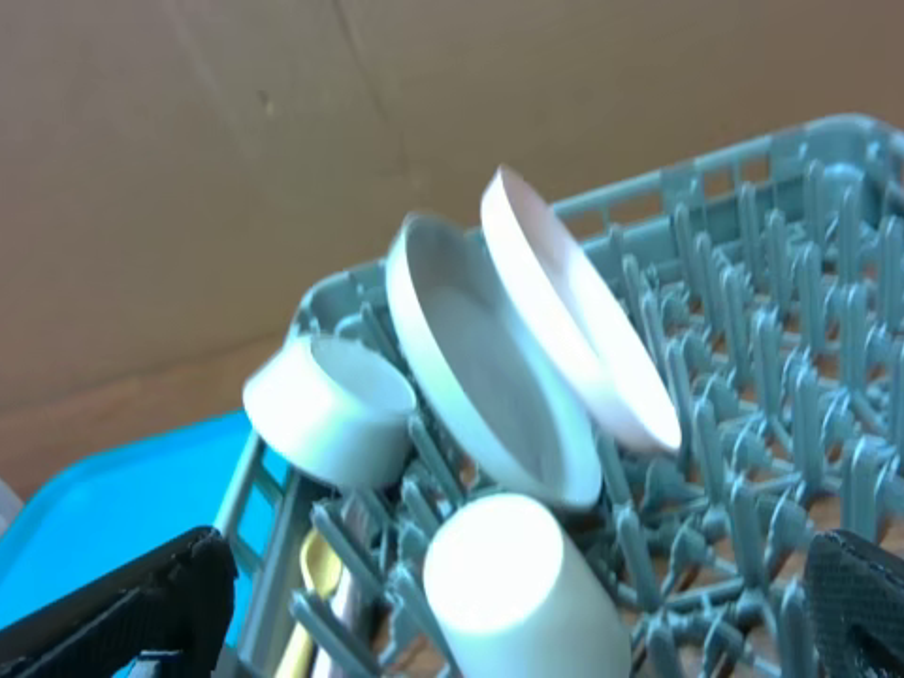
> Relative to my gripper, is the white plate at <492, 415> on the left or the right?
Left
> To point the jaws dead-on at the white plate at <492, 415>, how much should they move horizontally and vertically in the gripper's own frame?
Left 1.3 cm and down 7.8 cm
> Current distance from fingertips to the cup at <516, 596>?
Around 13.3 cm
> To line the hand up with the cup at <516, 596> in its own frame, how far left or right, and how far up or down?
Left 0.1 cm and down 10.1 cm
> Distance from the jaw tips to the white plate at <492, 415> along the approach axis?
Around 16.7 cm
